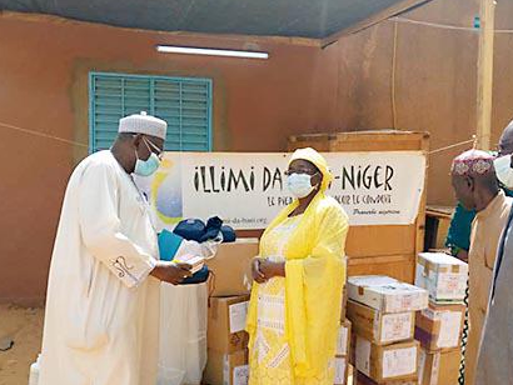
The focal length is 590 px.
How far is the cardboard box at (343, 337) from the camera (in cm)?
369.5
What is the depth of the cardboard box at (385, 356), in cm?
373.4
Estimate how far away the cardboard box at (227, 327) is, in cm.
370.5
